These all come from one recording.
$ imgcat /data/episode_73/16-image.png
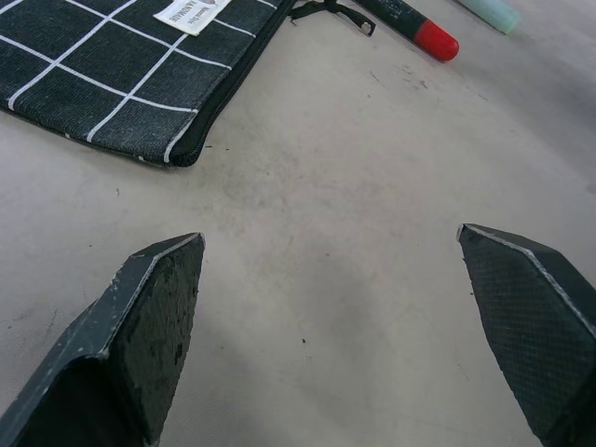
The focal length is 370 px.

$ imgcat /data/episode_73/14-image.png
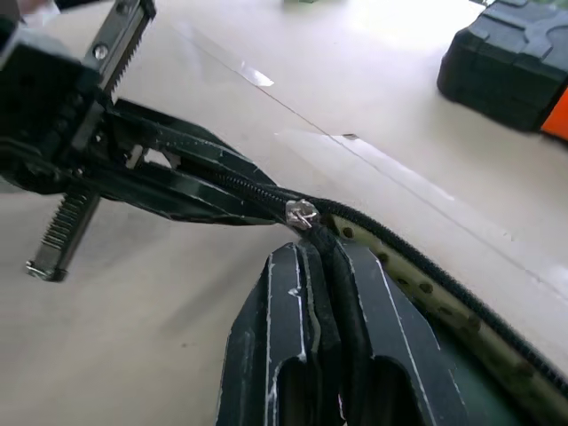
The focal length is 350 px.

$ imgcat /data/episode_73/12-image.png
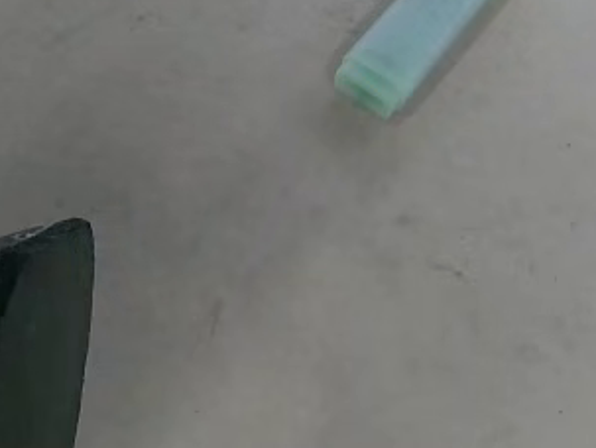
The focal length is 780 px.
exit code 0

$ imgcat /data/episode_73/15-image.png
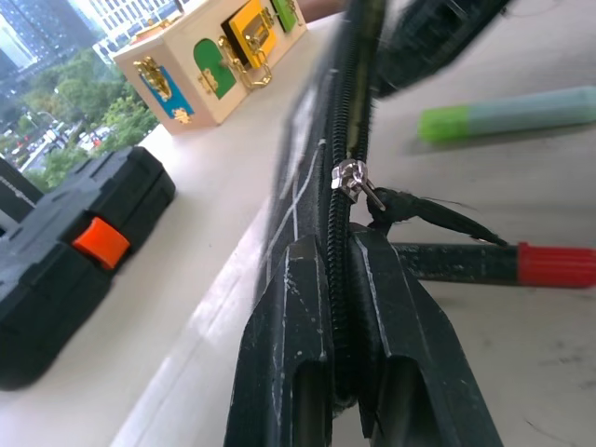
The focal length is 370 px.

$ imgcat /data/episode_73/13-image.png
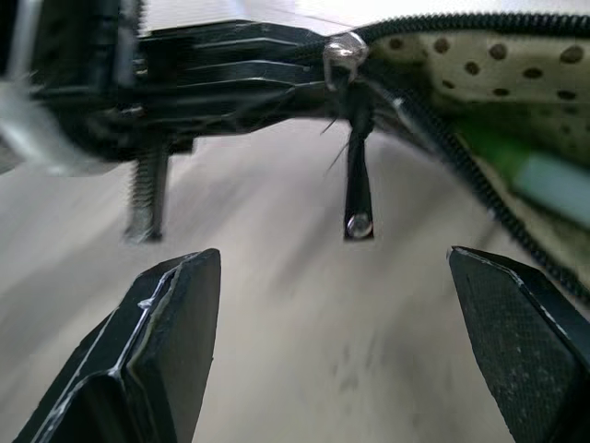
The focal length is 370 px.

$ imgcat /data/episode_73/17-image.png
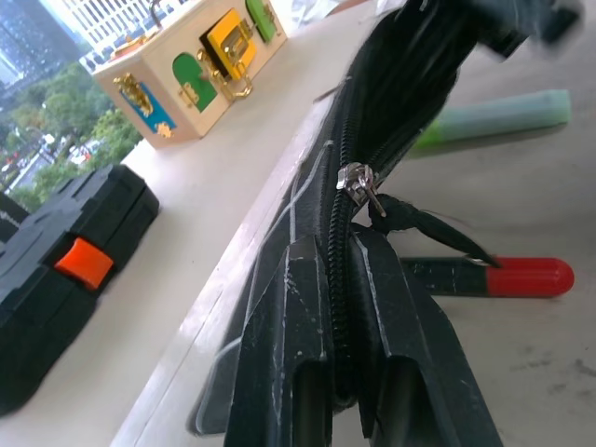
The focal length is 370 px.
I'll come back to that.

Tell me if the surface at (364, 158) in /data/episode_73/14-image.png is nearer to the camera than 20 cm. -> No
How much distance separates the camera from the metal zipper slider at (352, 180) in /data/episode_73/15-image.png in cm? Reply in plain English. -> Looks like 8.7 cm.
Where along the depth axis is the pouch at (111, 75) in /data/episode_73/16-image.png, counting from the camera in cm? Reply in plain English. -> 16.0 cm.
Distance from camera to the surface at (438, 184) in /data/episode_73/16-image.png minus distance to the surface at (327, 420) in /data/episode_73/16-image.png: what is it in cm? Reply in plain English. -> About 7.6 cm further away.
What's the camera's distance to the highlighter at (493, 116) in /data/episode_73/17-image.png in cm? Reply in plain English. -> Roughly 22.5 cm.
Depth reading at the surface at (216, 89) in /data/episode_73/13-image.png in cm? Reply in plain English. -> That's 11.4 cm.
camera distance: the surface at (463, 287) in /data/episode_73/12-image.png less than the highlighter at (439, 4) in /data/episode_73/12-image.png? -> Yes
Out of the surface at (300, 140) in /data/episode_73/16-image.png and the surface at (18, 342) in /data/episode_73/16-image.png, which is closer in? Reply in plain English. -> the surface at (18, 342) in /data/episode_73/16-image.png
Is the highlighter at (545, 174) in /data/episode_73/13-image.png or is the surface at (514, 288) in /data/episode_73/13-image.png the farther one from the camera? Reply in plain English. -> The highlighter at (545, 174) in /data/episode_73/13-image.png, I'd say.
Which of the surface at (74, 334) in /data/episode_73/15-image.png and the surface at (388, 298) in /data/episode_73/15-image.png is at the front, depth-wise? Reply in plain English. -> The surface at (388, 298) in /data/episode_73/15-image.png.
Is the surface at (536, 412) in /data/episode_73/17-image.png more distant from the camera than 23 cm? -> No
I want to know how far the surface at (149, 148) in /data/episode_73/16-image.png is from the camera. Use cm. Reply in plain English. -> That's 14.4 cm.
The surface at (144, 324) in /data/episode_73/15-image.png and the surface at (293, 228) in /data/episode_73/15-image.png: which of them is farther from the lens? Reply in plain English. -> Probably the surface at (144, 324) in /data/episode_73/15-image.png.
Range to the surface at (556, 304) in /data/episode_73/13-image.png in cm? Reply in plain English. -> Approximately 6.5 cm.
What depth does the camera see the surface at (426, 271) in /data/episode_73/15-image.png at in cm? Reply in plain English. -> Its depth is about 17.9 cm.
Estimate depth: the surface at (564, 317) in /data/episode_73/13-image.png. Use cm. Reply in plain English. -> 6.2 cm, roughly.
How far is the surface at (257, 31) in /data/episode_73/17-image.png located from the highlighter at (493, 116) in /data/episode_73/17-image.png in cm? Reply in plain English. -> 41.8 cm
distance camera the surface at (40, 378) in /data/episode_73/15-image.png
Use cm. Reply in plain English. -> Looks like 26.6 cm.
